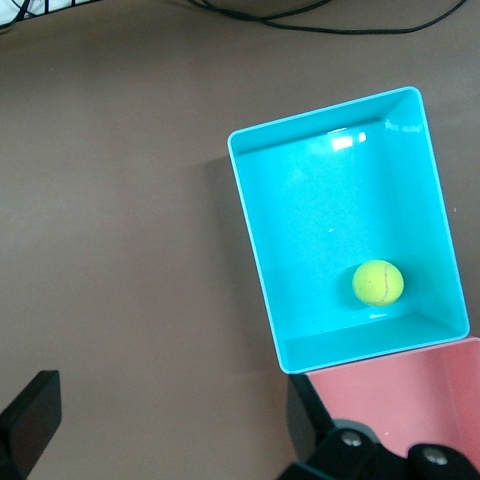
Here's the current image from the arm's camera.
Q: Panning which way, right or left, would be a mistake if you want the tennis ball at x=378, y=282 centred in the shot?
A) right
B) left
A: B
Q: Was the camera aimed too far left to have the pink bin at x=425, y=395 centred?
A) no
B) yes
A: B
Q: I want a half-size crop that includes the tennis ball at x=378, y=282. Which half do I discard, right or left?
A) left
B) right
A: A
